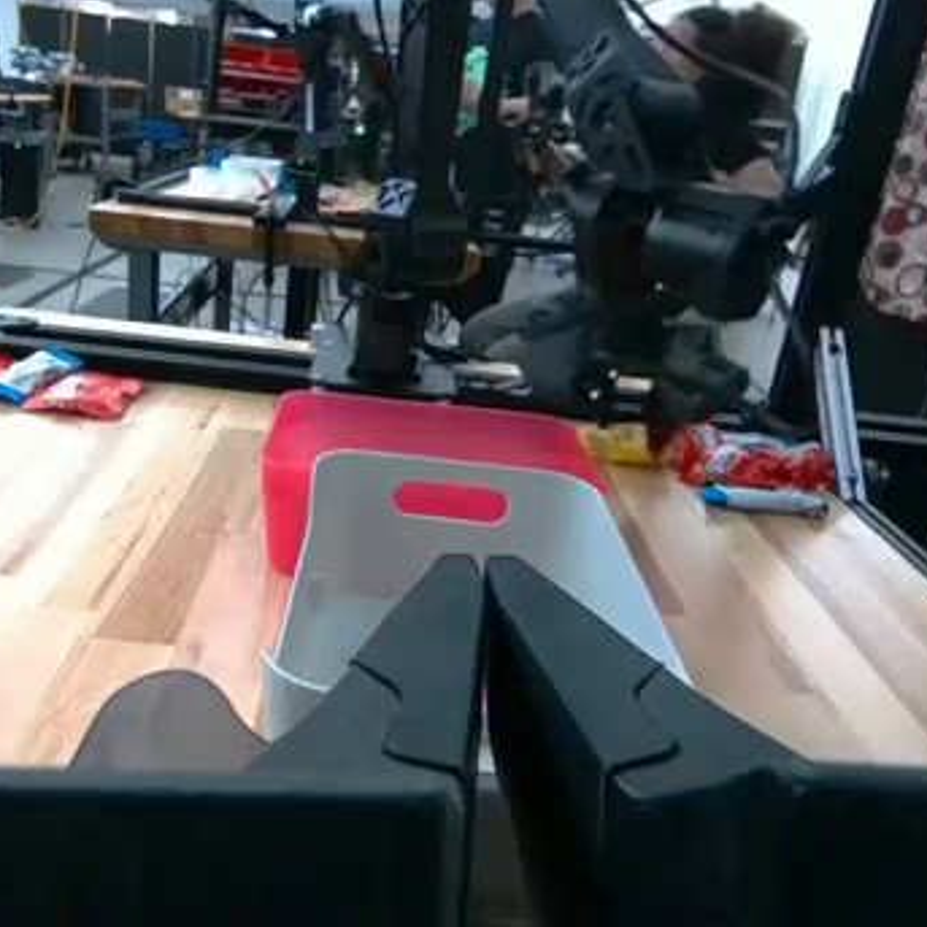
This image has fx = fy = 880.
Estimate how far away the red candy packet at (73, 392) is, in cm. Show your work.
Actual size ≈ 7.1 cm
Endpoints: (40, 389), (131, 398)
Size in the image = √((131 − 40)² + (398 − 389)²) = 91 px
Distance from the camera = focal length × actual size / size in the image = 880 × 7.1 / 91 = 68.7 cm
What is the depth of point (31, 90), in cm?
491.2
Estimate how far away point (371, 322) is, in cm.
73.8
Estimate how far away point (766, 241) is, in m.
0.508
